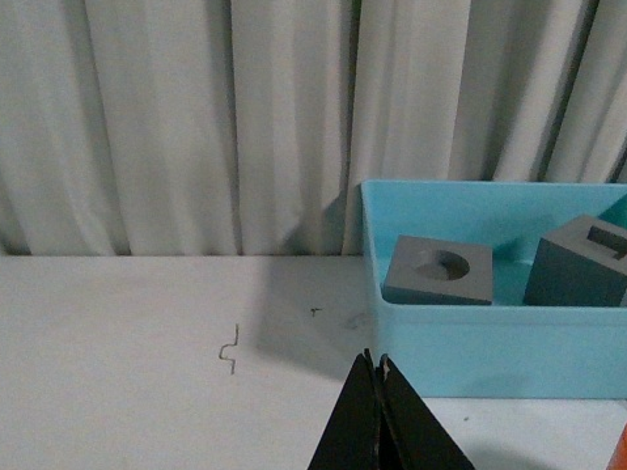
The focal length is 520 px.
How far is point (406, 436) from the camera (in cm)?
7.6
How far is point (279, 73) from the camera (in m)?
0.505
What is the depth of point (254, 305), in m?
0.556
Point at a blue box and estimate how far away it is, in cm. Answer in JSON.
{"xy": [517, 361], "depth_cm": 41.8}
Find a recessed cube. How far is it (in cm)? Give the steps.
Location: (429, 270)
Opposite edges: (389, 269), (491, 271)
Span in pixels = sqrt((491 - 389)^2 + (271 - 269)^2) = 102 px
Actual span ≈ 9.0 cm
Depth = focal length * actual span / span in pixels = 520 * 9.0 / 102 = 45.9 cm
